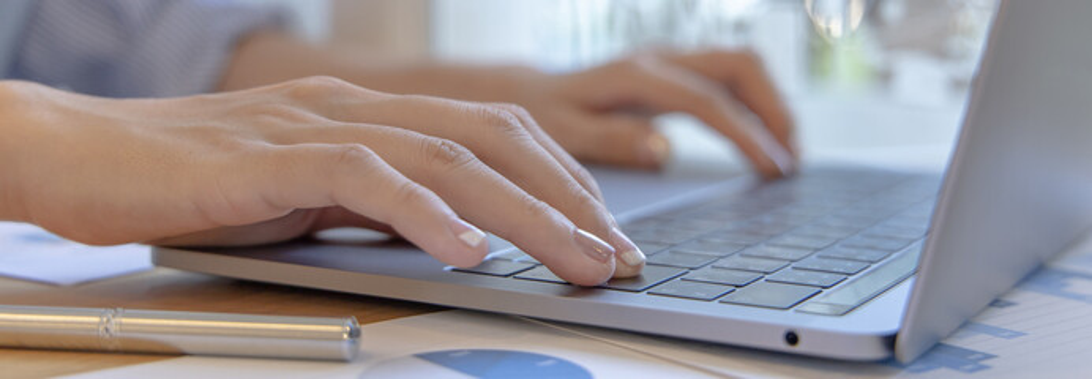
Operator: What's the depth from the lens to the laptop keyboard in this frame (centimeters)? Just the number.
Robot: 46.2
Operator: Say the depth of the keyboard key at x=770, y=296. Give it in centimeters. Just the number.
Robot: 39.6
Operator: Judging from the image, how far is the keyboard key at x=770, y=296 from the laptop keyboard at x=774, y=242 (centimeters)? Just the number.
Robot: 6.8
